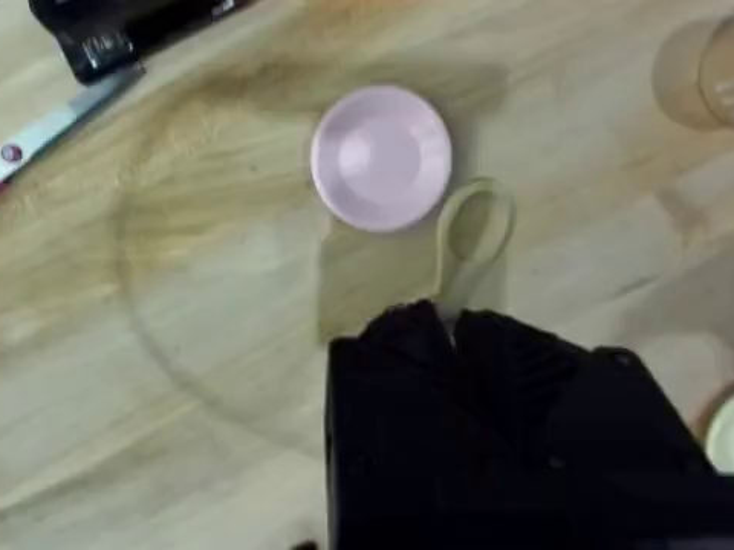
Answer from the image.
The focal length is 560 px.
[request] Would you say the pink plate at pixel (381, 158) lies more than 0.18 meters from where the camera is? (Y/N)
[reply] Y
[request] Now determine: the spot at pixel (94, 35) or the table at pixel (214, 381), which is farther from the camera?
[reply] the table at pixel (214, 381)
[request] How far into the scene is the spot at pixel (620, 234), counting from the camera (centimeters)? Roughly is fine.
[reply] 34 centimeters
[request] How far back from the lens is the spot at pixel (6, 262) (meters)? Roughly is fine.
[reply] 0.32 meters
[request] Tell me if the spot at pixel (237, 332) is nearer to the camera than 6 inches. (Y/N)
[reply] N
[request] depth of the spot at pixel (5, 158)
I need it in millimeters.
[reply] 306 millimeters
